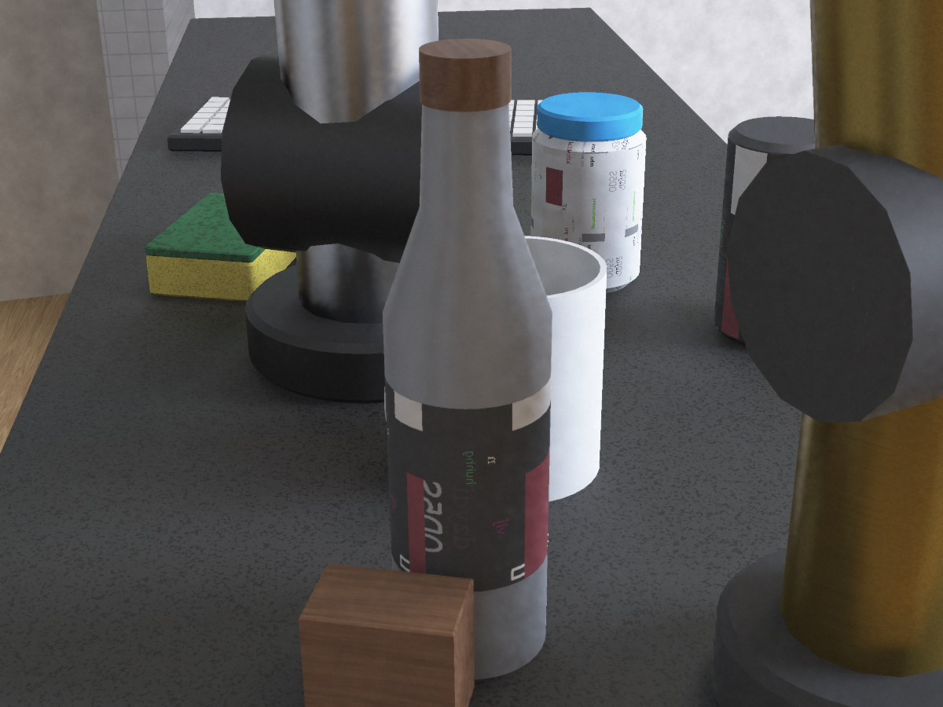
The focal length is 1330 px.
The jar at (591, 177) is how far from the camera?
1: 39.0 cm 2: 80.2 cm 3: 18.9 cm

2

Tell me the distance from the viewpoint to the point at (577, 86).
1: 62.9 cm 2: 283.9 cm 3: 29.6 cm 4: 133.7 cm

4

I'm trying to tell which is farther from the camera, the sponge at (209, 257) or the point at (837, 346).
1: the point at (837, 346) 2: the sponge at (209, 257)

2

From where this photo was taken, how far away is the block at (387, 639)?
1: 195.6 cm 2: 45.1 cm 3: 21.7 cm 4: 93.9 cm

2

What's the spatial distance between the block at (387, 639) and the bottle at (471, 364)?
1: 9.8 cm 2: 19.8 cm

1

